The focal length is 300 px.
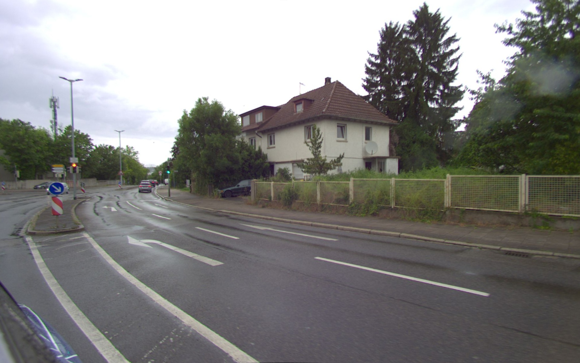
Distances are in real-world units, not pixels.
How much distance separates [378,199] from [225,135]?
651 inches

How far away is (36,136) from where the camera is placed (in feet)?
196

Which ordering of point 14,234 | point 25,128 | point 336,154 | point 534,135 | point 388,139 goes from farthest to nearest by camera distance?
point 25,128 > point 388,139 > point 336,154 > point 534,135 > point 14,234

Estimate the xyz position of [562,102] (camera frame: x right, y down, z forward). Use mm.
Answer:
(8077, -2219, 8780)

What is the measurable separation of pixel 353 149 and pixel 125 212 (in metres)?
16.7

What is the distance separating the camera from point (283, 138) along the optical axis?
88.0 feet

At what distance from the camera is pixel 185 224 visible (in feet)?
35.7

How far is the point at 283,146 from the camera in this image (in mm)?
26780

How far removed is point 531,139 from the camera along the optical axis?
33.4 feet

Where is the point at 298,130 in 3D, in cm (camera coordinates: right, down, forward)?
(109, -402, 2493)

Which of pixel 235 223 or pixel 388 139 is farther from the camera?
pixel 388 139

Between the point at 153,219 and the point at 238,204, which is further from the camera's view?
the point at 238,204

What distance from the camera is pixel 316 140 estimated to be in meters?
19.5

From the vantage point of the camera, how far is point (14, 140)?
5865 centimetres

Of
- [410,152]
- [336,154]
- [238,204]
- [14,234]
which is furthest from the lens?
[410,152]

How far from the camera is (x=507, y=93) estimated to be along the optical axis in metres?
9.73

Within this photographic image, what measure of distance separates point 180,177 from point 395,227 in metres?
53.5

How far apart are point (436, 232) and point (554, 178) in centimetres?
524

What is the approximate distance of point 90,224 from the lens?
11.4m

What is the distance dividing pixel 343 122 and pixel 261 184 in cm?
921

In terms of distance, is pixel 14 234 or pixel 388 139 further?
pixel 388 139

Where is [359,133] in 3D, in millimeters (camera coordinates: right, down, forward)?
(6063, -3691, 24542)

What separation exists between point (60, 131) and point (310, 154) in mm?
67228
